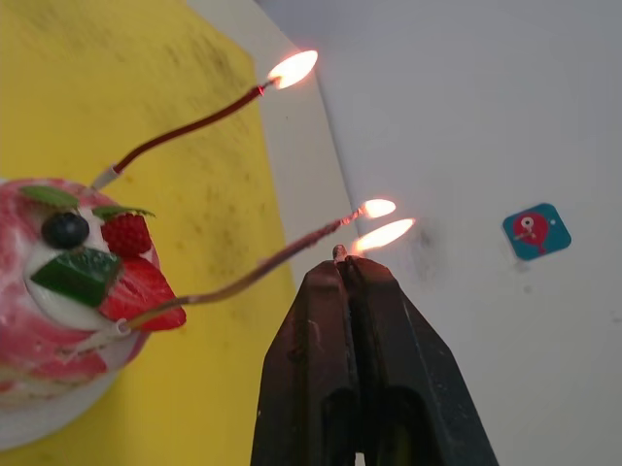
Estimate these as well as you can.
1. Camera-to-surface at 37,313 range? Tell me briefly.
Somewhere near 129mm.
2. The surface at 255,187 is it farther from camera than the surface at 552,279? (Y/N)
N.
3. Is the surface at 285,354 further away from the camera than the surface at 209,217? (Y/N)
N.
